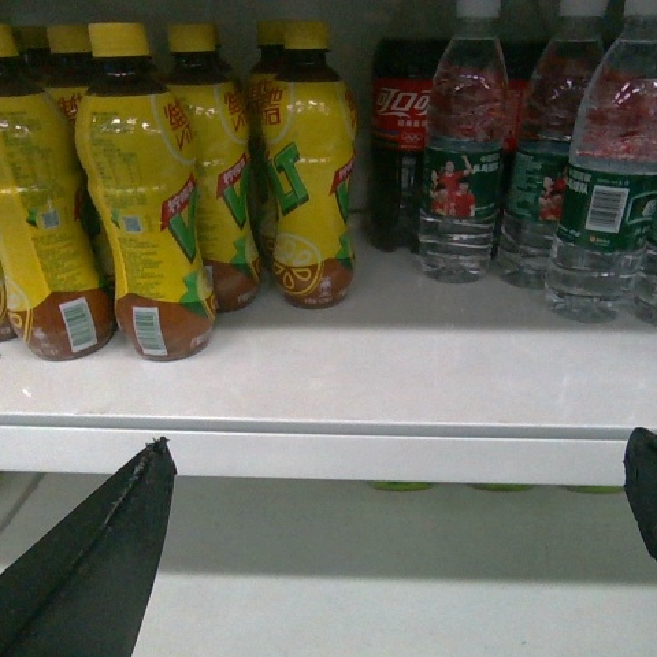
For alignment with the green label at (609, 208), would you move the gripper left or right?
Hmm, right.
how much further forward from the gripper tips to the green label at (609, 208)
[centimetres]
Close to 29.4 cm.
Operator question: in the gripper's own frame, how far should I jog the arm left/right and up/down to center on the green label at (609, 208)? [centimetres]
It's 17.4 cm right and 4.3 cm down in the gripper's frame.
